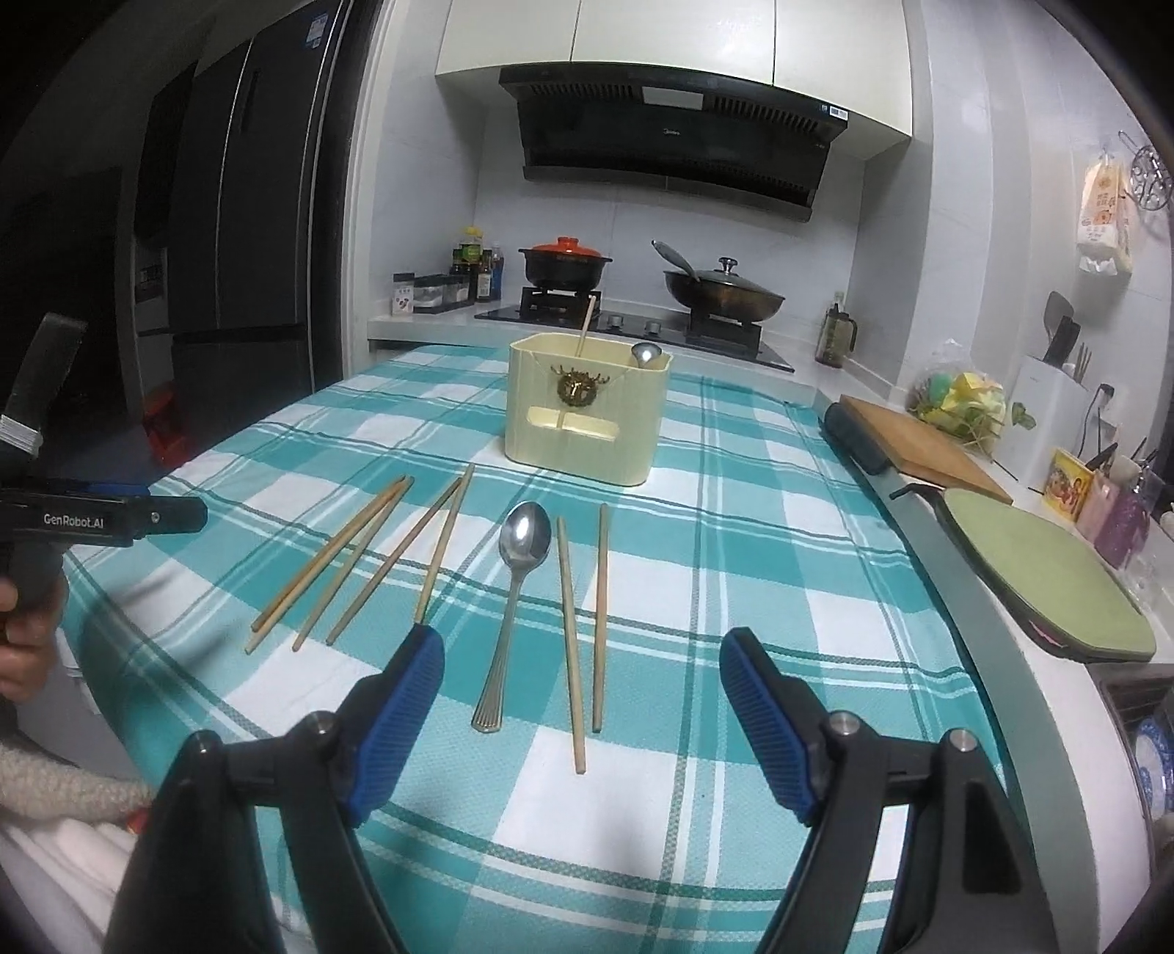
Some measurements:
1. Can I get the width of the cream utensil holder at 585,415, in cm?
~15.6cm.
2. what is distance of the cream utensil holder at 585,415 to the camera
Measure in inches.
~17.1in.
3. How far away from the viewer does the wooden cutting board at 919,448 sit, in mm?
~484mm.
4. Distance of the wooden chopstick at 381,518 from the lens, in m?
~0.359m.
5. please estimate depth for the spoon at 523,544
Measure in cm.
~33.6cm.
